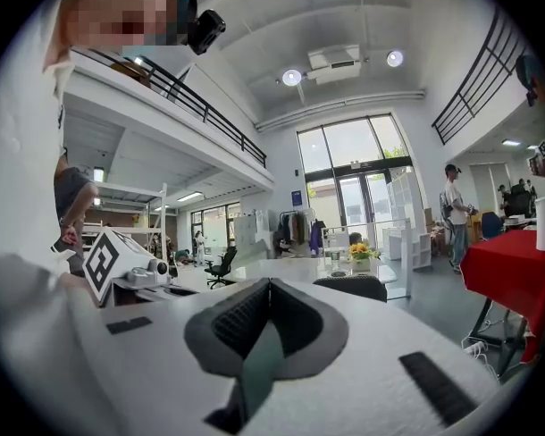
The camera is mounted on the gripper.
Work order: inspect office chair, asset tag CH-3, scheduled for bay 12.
How far back from the lens is the chair at (356, 285)? Reply in plain English.
Roughly 0.52 m from the viewpoint.
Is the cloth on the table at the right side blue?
No, that cloth is red.
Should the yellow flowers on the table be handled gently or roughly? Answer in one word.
Gently
What's the distance from my viewpoint to the point at (202, 226)? Reply in plain English.
Its depth is about 5.73 m.
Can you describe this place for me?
This is a bright, high-ceilinged indoor space with white walls, a tall window and railed upper levels. There are tables, chairs, a rack of hanging clothes and a red-covered table on the right. A few people are around the room, and a dark gripper is in the foreground.
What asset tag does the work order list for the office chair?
The asset tag listed is CH-3.
